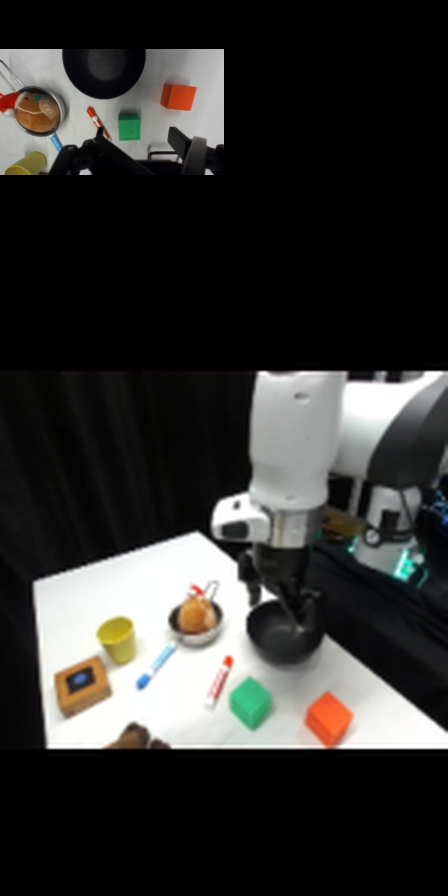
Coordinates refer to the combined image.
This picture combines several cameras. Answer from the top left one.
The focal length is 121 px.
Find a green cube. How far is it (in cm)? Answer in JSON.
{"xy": [129, 125], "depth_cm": 29.6}
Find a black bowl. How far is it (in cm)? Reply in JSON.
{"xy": [104, 70], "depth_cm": 31.3}
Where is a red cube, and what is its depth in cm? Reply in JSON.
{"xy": [178, 96], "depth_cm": 27.1}
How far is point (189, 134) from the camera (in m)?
0.347
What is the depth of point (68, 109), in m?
0.347
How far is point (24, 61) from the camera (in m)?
0.321
